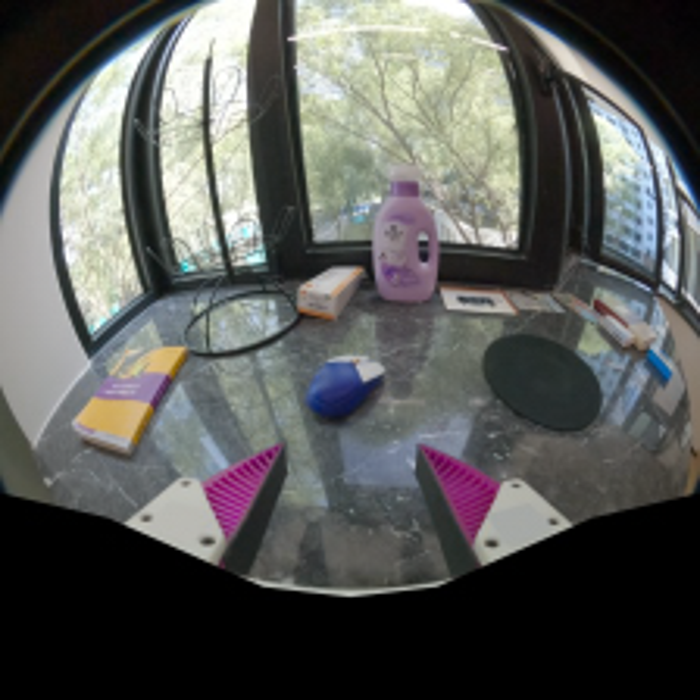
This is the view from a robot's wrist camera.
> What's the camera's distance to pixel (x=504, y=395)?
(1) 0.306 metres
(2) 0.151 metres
1
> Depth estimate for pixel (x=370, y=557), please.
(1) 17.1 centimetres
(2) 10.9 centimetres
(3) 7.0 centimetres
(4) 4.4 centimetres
1
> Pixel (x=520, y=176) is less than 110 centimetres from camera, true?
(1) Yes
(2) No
1
